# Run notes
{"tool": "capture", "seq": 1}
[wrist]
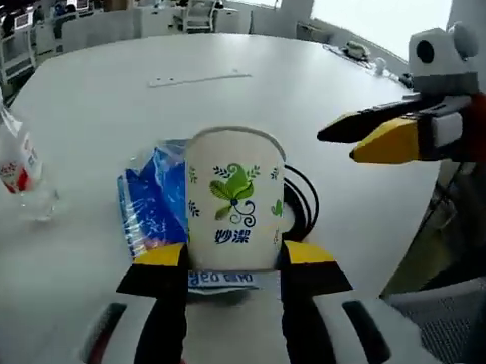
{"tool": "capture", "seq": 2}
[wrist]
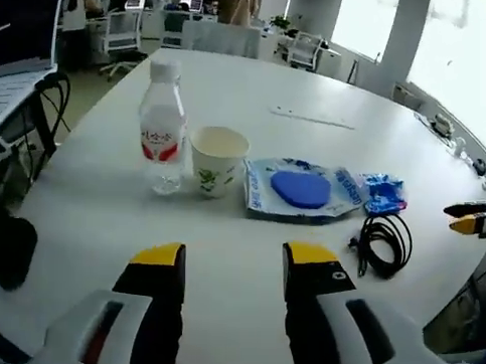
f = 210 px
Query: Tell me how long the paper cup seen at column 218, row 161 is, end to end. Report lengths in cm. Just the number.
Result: 9.3
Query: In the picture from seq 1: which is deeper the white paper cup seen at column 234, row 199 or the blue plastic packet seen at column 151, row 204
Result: blue plastic packet
